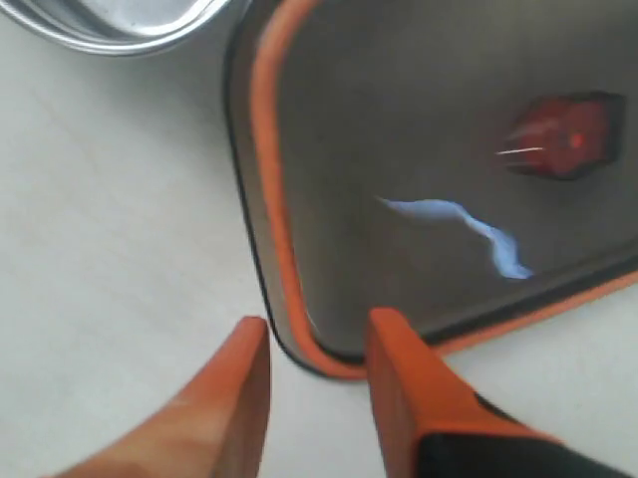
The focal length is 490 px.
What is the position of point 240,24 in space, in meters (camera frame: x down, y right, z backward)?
(-0.076, -0.030, -0.191)

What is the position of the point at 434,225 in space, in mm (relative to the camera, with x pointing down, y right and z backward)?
(3, 52, -221)

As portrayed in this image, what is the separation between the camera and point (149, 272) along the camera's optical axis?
203 millimetres

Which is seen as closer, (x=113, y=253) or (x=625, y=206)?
(x=113, y=253)

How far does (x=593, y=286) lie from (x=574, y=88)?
9.1cm

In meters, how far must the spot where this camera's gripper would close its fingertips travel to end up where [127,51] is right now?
0.098

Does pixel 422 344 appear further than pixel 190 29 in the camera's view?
No

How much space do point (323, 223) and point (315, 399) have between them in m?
0.082

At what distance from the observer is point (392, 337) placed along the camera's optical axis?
3.95 inches

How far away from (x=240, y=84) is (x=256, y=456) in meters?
0.140

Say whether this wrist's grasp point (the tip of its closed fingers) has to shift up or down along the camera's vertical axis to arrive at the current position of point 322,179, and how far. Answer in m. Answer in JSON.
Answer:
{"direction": "up", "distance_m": 0.051}

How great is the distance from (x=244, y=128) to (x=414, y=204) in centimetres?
8.1

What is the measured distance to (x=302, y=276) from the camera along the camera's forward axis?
214 mm

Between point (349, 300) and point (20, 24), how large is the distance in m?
0.156

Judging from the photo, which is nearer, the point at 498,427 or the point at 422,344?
the point at 498,427

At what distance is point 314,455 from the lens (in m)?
0.229

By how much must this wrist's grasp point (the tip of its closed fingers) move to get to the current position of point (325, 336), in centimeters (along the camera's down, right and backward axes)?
(1.9, 0.2, -10.0)

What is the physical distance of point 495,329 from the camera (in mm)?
221

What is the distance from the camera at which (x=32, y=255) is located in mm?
194

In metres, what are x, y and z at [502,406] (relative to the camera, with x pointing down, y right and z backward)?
(0.092, 0.091, -0.243)

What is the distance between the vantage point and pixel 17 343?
0.651 ft

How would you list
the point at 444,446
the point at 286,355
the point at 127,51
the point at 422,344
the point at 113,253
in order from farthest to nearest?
1. the point at 286,355
2. the point at 113,253
3. the point at 127,51
4. the point at 422,344
5. the point at 444,446

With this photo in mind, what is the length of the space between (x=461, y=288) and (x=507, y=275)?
0.023 m

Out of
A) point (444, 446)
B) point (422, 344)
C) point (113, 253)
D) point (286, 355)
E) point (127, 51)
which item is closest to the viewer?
point (444, 446)

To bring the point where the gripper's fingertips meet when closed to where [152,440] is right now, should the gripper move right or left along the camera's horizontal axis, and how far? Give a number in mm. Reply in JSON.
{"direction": "left", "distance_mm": 25}

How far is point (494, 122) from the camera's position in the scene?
217 millimetres

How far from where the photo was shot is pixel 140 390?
0.690 feet
